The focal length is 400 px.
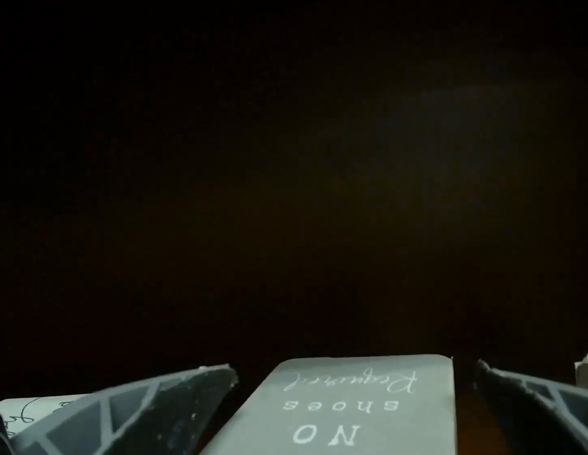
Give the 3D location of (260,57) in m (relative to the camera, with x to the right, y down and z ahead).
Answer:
(-0.026, -0.124, 0.293)

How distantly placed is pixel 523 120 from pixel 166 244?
0.935 ft

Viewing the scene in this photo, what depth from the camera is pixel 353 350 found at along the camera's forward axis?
0.30 meters

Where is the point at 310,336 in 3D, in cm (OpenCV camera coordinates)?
(1.1, 8.5, 30.4)

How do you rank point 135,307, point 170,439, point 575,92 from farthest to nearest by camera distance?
point 135,307, point 575,92, point 170,439

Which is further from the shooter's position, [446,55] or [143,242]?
[143,242]

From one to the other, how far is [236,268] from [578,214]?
266 millimetres

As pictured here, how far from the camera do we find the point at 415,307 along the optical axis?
0.29m

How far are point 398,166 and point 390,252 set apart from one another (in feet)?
0.21

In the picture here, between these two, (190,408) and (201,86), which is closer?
(190,408)

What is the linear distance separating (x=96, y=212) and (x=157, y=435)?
277 mm

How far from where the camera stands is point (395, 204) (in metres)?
0.29

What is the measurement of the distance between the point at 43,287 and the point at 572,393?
38.1cm

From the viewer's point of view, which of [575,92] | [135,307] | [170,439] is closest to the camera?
[170,439]

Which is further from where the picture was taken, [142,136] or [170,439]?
[142,136]

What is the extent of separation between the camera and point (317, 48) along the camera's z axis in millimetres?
287

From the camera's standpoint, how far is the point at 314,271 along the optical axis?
29.9cm

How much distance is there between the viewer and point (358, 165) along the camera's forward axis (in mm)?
289

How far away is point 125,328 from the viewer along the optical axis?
1.070ft

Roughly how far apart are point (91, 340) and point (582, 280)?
405mm

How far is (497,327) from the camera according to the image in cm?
28.1

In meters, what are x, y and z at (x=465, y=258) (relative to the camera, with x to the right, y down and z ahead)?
(0.128, 0.022, 0.281)

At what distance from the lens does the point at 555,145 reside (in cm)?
26.5
